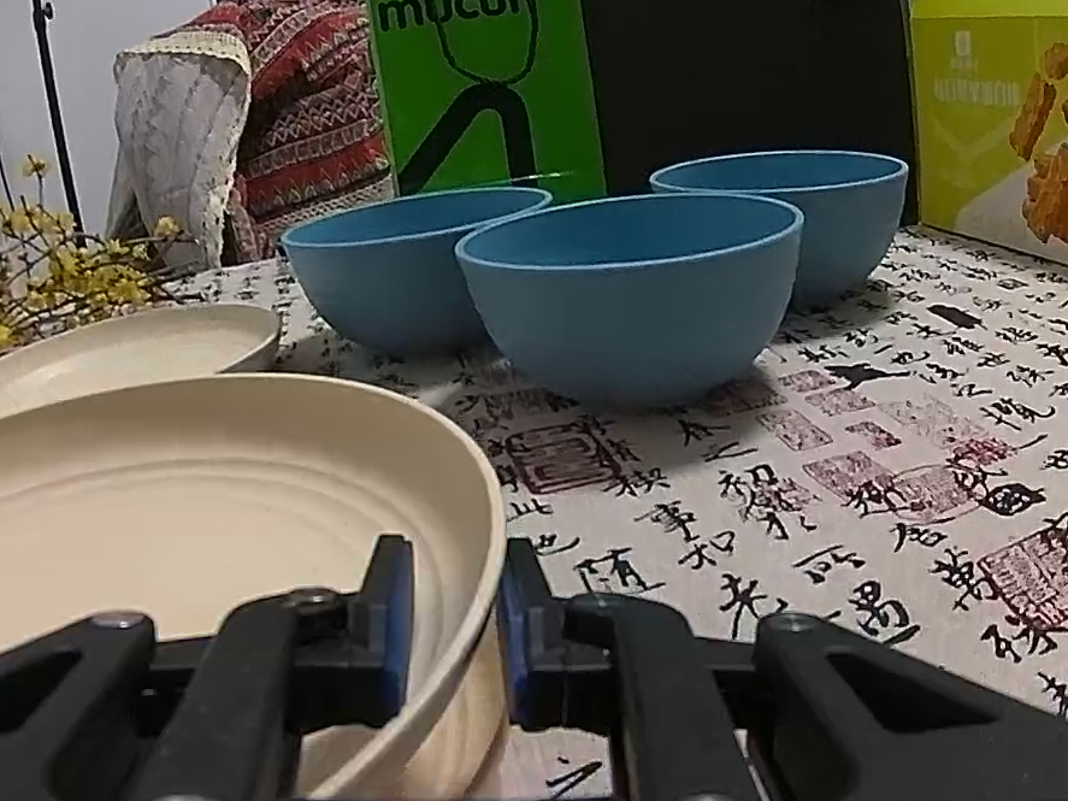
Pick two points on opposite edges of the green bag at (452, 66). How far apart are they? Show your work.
Actual size: about 17.5 cm
Endpoints: (378, 76), (587, 49)
Size in the image = sqrt((587 - 378)^2 + (76 - 49)^2) = 211 px
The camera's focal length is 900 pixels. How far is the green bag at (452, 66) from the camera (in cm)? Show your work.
Distance = focal length * actual size / size in the image = 900 * 17.5 / 211 = 74.6 cm
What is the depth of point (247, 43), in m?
1.234
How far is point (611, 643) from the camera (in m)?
0.096
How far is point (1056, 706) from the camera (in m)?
0.165
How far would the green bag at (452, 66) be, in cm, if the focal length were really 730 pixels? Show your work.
Distance = focal length * actual size / size in the image = 730 * 17.5 / 211 = 60.5 cm
